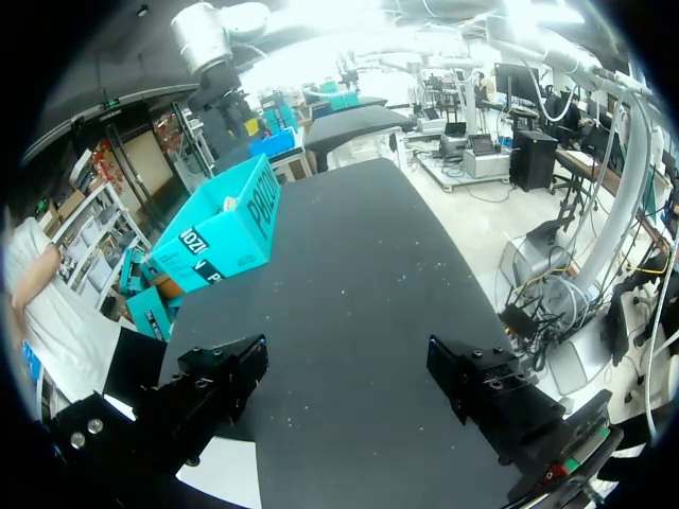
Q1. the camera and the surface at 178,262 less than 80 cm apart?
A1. yes

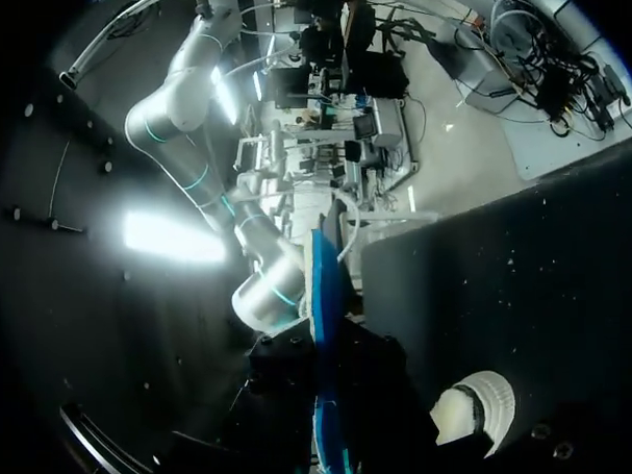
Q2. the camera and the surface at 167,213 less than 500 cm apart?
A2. yes

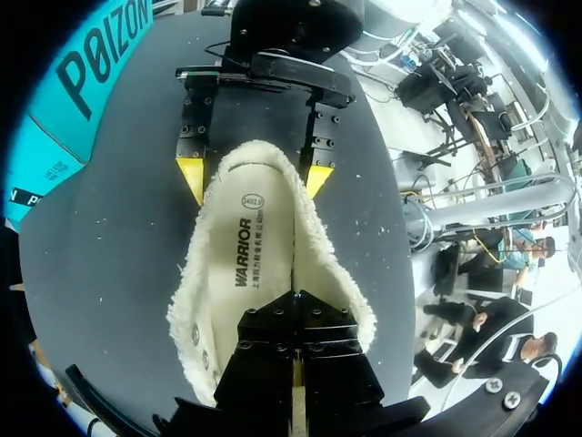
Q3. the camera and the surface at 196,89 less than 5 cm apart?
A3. no

